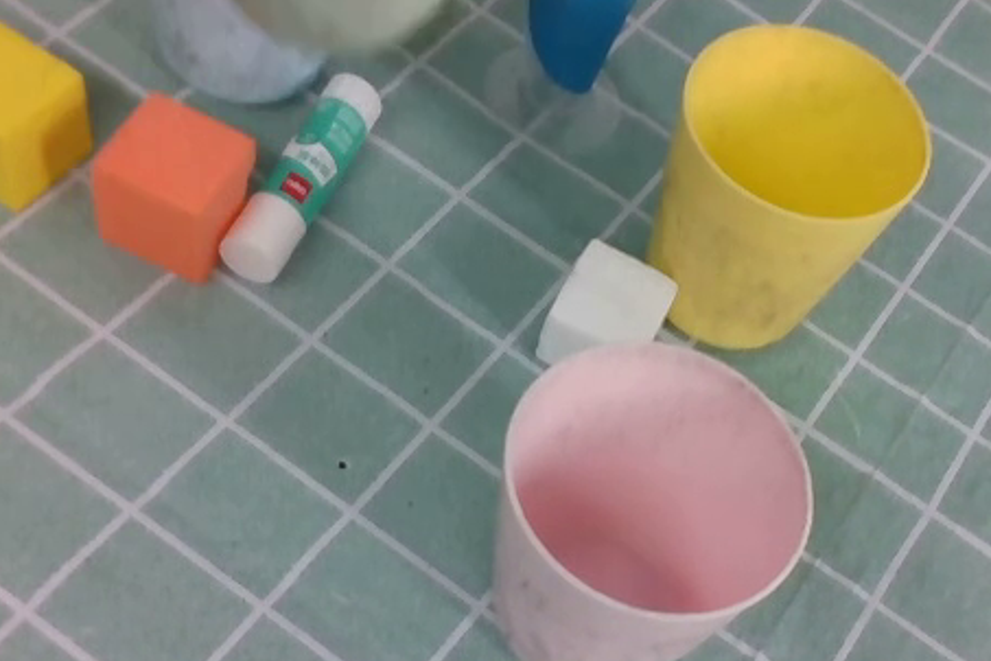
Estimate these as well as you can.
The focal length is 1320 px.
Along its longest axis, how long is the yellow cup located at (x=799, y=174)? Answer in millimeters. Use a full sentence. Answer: A ruler laid along the yellow cup located at (x=799, y=174) would read about 106 mm.
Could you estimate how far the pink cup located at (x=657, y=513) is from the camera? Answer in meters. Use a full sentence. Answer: The pink cup located at (x=657, y=513) has a depth from the camera of 0.398 m.
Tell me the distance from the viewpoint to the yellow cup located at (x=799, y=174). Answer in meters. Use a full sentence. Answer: The yellow cup located at (x=799, y=174) has a depth from the camera of 0.459 m.
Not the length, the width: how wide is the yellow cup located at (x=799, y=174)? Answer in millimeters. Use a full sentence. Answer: Edge to edge, the yellow cup located at (x=799, y=174) spans 73 mm.
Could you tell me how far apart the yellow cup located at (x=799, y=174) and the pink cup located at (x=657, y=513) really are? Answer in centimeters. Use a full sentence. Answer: The vector from the yellow cup located at (x=799, y=174) to the pink cup located at (x=657, y=513) has a length of 14.0 cm.
